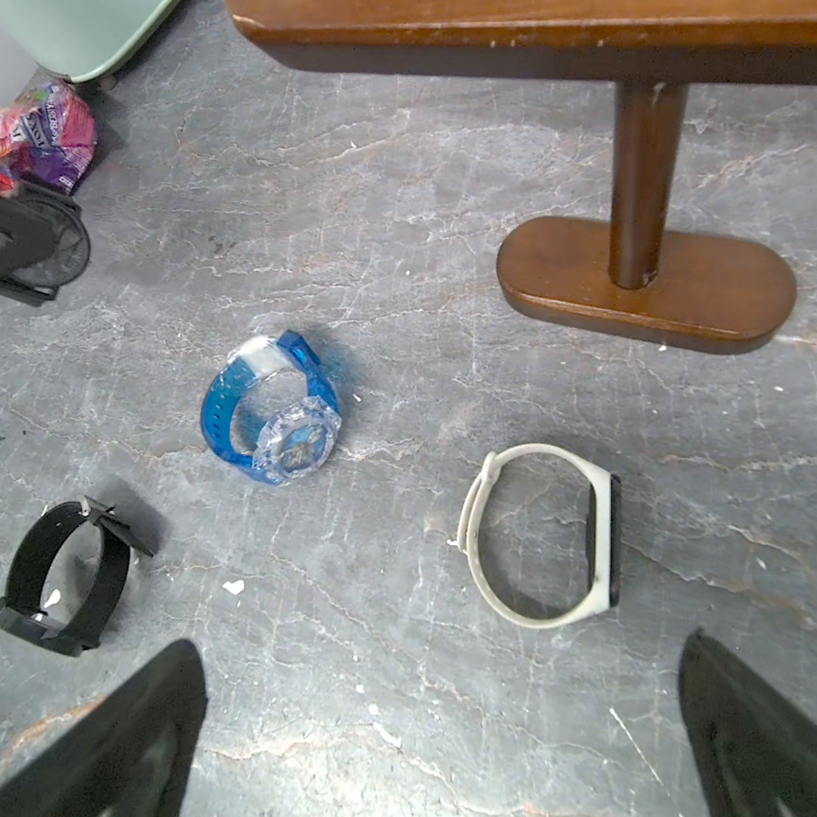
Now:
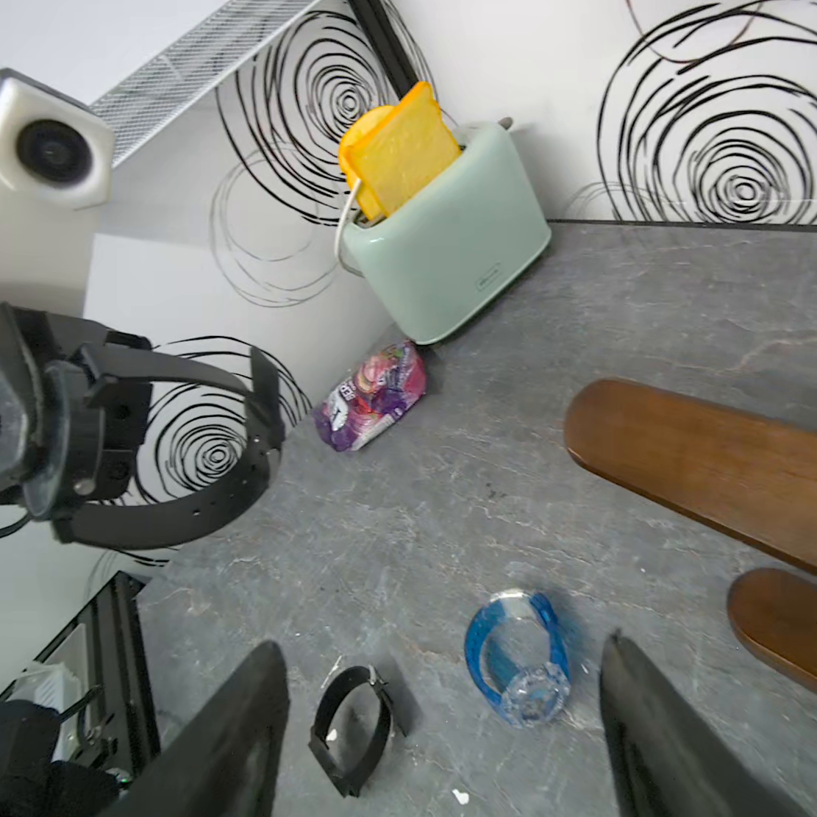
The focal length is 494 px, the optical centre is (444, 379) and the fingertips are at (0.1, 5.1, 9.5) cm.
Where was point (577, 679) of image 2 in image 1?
[350, 411]
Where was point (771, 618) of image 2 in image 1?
[541, 266]
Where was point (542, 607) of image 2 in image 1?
[294, 346]
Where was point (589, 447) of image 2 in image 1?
out of view
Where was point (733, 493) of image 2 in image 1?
out of view
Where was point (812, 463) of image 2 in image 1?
out of view
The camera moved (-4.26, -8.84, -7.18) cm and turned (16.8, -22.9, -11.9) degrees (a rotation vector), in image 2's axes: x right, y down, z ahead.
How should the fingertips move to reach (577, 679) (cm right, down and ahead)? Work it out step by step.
Same point in image 1: (350, 411)
Lens distortion: small, but non-square pixels can throw off triangulation
Depth ≈ 31.7 cm
Right of the camera ≈ 8.6 cm
Down from the camera ≈ 17.9 cm
From the fingertips = (right, down, depth) - fingertips = (8.6, 17.9, 31.7) - (0.1, 5.1, 9.5) = (8.5, 12.8, 22.2) cm
Between the fingers? no
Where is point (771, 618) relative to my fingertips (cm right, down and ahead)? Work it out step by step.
Same point in image 1: (541, 266)
Lens distortion: small, but non-square pixels can throw off triangulation
Depth ≈ 27.4 cm
Right of the camera ≈ 18.2 cm
Down from the camera ≈ 12.4 cm
From the fingertips = (right, down, depth) - fingertips = (18.2, 12.4, 27.4) - (0.1, 5.1, 9.5) = (18.1, 7.3, 17.9) cm
Between the fingers? no
